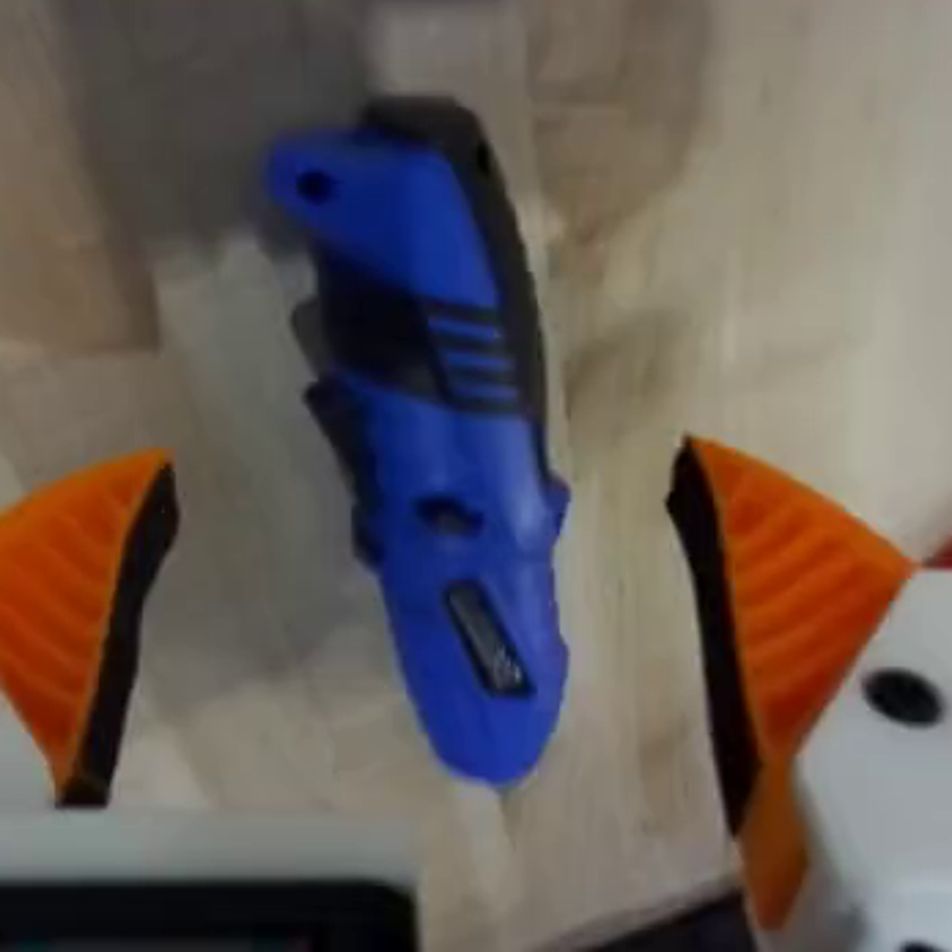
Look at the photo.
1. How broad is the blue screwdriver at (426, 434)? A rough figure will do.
48 millimetres
